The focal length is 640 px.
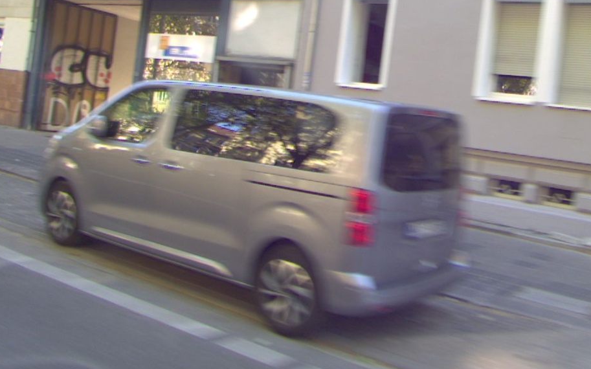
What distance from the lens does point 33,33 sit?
19657mm

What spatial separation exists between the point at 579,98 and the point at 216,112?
6.83 metres

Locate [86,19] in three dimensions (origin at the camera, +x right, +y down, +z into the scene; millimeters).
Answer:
(-6277, -4860, 20346)

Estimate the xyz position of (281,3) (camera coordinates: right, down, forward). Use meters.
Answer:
(-0.28, -3.77, 13.82)

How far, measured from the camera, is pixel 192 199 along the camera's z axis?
19.0 ft

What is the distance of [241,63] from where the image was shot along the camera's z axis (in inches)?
560

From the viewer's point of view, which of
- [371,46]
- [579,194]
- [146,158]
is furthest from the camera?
[371,46]

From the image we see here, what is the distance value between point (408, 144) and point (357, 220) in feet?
2.35

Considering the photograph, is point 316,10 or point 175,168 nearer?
point 175,168

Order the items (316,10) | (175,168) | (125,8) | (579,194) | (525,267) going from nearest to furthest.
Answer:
(175,168)
(525,267)
(579,194)
(316,10)
(125,8)

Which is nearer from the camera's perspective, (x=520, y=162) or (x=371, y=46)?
(x=520, y=162)

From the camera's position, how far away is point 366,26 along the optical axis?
1310 centimetres

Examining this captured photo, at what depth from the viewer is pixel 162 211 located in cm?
609

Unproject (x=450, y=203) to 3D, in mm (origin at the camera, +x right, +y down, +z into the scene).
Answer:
(1349, 166, 5420)

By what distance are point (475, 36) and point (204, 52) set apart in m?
6.96

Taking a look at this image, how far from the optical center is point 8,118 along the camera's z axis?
20.5m

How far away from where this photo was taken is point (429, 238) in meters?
5.21

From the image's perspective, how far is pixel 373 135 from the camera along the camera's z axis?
4.72m

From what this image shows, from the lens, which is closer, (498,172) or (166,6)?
(498,172)

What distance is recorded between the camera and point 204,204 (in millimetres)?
5647

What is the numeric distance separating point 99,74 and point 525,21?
1451 centimetres

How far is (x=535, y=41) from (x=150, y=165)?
7177 mm

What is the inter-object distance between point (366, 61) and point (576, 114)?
5.56 metres
